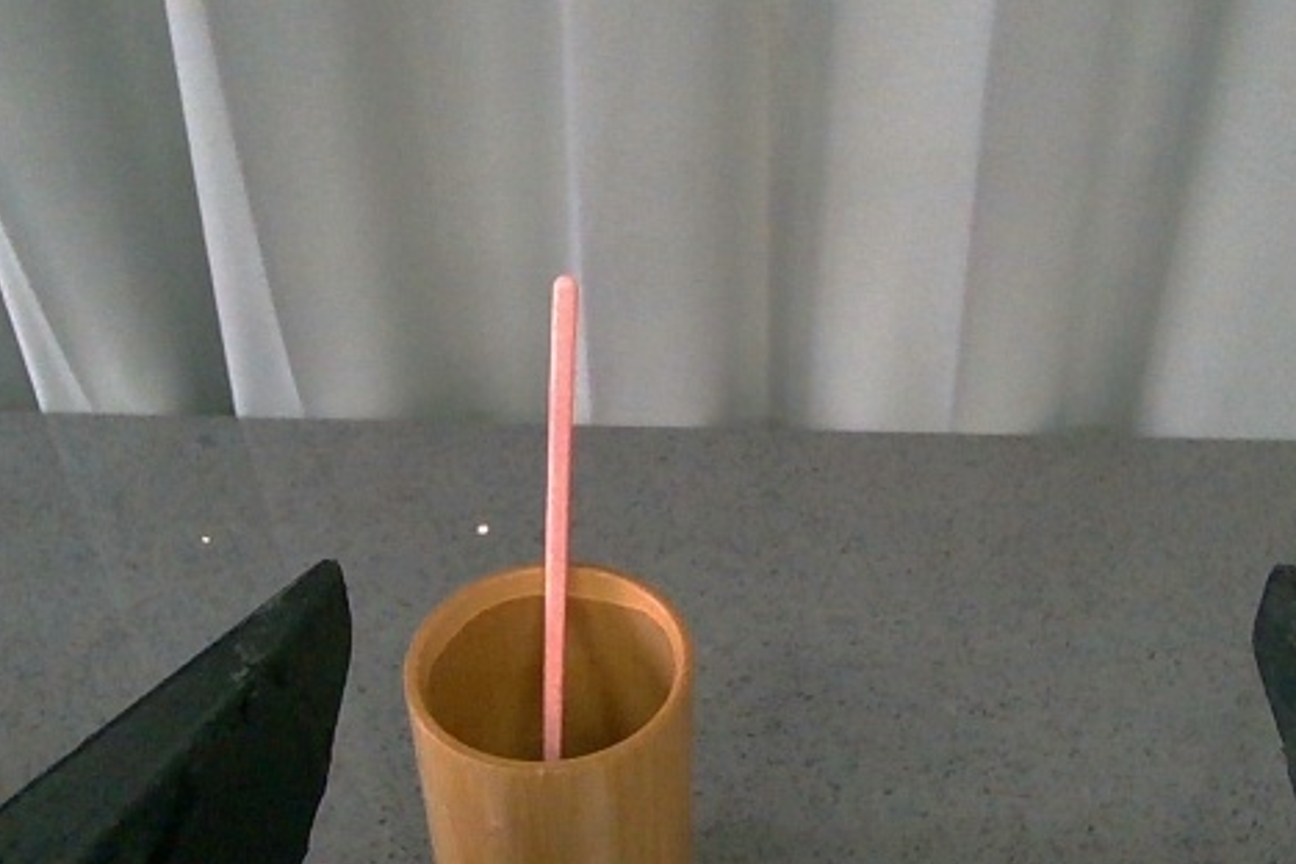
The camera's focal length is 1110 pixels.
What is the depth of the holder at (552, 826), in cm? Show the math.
Physical span ≈ 7.5 cm
Edges: (422, 780), (690, 780)
Span in the image = 690 − 422 = 268 px
Distance from the camera = focal length × physical span ÷ span in the image = 1110 × 7.5 ÷ 268 = 31.1 cm
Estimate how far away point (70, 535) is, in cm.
56.3
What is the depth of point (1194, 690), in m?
0.468
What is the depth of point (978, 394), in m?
0.629
